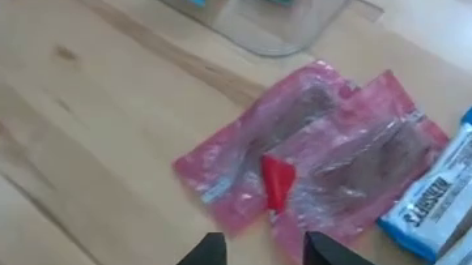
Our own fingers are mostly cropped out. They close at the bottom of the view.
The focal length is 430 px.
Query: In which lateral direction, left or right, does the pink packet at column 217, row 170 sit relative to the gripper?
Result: left
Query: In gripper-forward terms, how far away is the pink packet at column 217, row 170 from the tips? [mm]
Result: about 131 mm
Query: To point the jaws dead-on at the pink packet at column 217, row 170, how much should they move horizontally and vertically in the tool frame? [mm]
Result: left by 21 mm, down by 22 mm
